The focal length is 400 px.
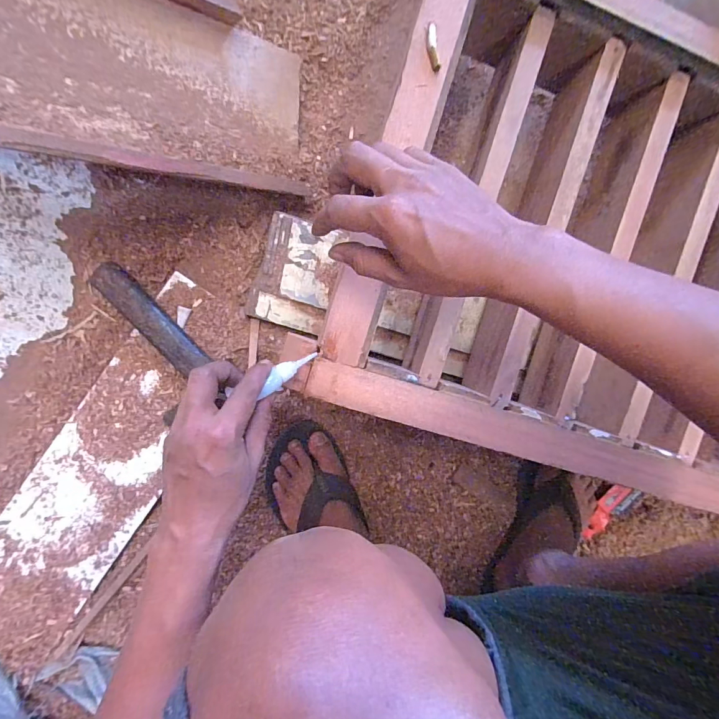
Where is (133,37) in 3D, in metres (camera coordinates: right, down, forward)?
(-0.214, -0.305, 0.377)

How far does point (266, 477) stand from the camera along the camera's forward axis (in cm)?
54.1

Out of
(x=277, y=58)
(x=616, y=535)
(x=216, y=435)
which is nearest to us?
(x=216, y=435)

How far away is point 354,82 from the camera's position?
539mm

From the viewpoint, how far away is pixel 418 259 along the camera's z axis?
0.821ft

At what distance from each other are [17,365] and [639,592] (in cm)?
69.0

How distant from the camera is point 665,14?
15.63 inches

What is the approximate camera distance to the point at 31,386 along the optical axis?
49.0cm

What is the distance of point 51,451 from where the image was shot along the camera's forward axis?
503 mm

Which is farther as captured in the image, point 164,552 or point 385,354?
point 385,354

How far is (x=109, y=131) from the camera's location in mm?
383

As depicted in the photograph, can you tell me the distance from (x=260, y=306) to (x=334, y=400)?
177mm

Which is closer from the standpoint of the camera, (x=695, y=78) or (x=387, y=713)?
(x=387, y=713)

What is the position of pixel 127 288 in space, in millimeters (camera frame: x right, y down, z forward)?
(-277, -84, 475)

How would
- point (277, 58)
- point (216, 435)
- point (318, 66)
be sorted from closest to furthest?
point (216, 435), point (277, 58), point (318, 66)

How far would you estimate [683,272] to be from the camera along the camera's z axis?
0.445 metres

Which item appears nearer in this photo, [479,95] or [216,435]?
[216,435]

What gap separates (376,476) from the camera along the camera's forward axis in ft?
1.862

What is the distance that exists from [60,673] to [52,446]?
0.958ft

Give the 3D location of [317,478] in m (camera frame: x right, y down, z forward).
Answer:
(-0.055, 0.156, 0.520)

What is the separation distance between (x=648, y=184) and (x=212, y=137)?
480 millimetres

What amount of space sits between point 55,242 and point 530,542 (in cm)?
72.3

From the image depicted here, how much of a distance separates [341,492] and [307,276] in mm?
280
